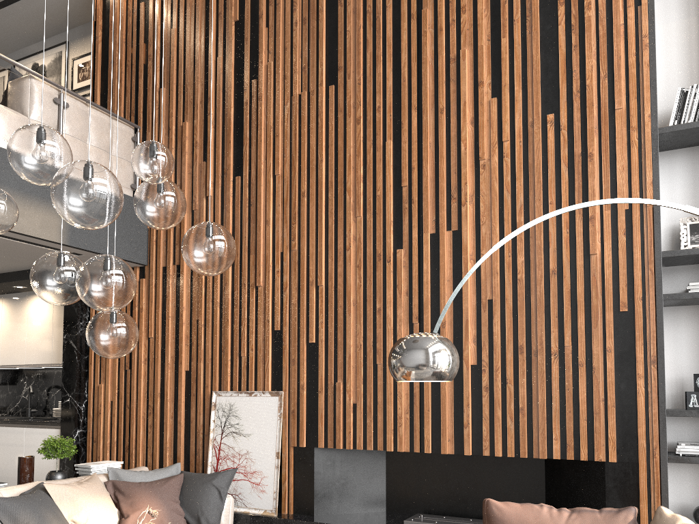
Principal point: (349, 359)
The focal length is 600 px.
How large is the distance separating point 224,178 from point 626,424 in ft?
12.5

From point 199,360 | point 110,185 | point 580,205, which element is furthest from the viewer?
point 199,360

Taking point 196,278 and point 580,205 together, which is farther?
point 196,278

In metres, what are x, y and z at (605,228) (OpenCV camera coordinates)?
(1.65, -0.84, 3.85)

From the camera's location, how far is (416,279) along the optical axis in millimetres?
4418

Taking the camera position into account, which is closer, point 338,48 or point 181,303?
point 338,48

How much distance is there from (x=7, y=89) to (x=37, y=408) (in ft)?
12.3

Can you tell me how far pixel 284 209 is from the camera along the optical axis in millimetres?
4989

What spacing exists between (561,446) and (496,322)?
93 centimetres

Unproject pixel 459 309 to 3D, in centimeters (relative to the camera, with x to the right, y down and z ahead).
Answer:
(79, -36, 429)

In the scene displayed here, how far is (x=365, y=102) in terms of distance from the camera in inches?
186

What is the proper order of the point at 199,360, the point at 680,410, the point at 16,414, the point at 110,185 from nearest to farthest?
the point at 110,185, the point at 680,410, the point at 199,360, the point at 16,414

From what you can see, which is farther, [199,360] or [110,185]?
[199,360]

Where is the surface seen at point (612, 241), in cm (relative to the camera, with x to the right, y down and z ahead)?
(170, -76, 386)

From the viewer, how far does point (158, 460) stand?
5.49 metres

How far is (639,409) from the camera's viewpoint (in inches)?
146

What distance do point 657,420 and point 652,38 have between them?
8.24ft

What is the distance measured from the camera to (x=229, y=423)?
16.7 ft

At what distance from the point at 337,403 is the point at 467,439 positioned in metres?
1.05

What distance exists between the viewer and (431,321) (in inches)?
173

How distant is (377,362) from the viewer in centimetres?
454

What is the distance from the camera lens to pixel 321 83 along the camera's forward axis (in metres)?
4.87

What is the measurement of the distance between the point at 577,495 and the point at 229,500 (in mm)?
2610
